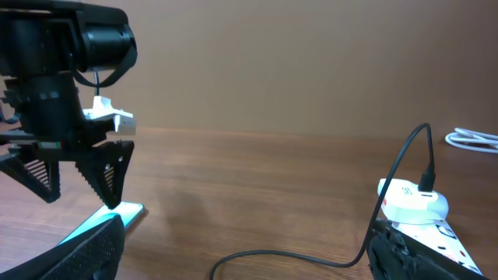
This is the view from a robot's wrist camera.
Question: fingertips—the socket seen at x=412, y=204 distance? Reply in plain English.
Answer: Around 29.9 centimetres to the socket seen at x=412, y=204.

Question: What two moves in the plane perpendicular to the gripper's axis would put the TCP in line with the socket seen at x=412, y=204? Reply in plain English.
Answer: The gripper should go 20.3 centimetres to the right and 13.0 centimetres down.

